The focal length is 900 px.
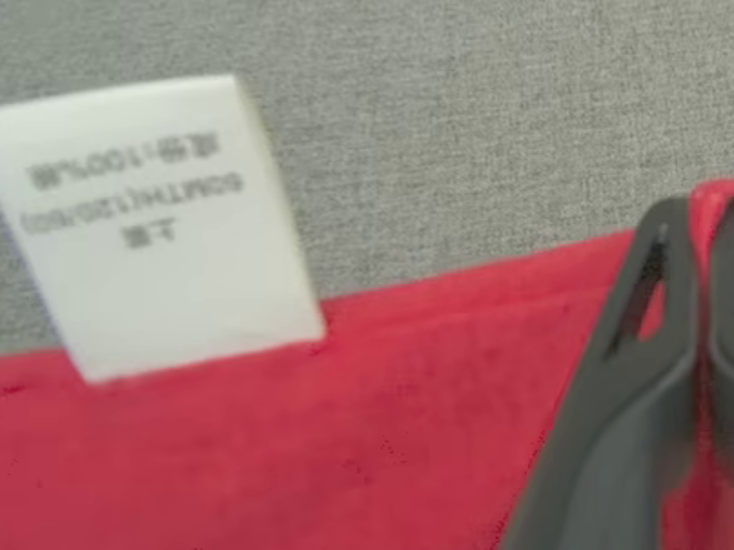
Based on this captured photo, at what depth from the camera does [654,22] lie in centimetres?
21.0

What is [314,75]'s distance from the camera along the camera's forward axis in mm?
238

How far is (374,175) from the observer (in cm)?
21.7

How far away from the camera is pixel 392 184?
21.4 cm

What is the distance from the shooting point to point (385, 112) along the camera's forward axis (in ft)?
0.736

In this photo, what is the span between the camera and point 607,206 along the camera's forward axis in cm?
19.2

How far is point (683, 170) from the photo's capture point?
18.9 centimetres

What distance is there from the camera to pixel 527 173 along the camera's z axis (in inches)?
7.99

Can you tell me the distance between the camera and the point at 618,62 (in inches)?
8.20
